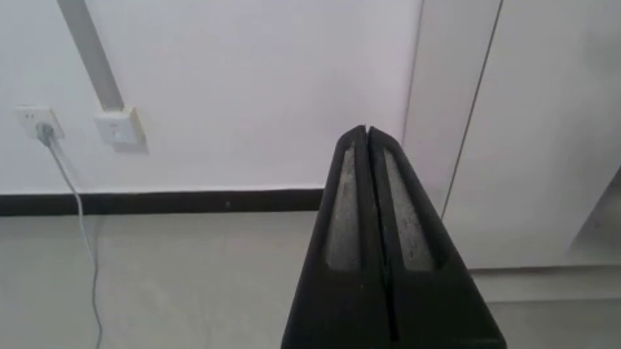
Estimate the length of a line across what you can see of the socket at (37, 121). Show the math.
Real span ≈ 5.8 cm
Edges: (18, 121), (57, 121)
Span in pixels = 57 - 18 = 39 px
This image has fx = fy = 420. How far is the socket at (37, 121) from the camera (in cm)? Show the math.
Depth = focal length × real span / span in pixels = 420 × 5.8 / 39 = 62.5 cm
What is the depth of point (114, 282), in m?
0.696
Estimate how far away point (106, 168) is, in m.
0.720
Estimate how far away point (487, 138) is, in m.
0.436
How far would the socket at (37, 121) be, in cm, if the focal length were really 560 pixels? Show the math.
Depth = focal length × real span / span in pixels = 560 × 5.8 / 39 = 83.3 cm
